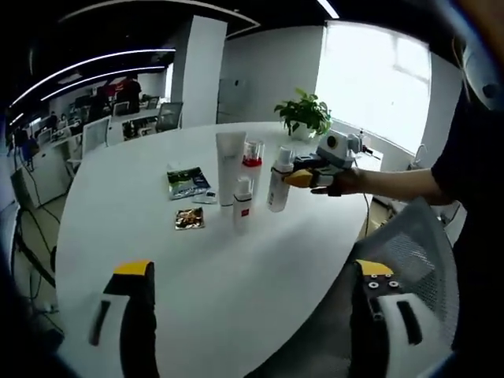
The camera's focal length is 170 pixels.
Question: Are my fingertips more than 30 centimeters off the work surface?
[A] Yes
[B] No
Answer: [B] No

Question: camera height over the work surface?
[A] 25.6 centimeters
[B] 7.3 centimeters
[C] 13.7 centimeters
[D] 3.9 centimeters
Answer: [A] 25.6 centimeters

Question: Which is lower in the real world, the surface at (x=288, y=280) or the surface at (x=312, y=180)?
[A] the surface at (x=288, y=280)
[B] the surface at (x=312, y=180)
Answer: [A] the surface at (x=288, y=280)

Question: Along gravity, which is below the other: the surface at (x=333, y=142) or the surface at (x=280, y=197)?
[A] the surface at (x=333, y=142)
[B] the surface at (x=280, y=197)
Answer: [B] the surface at (x=280, y=197)

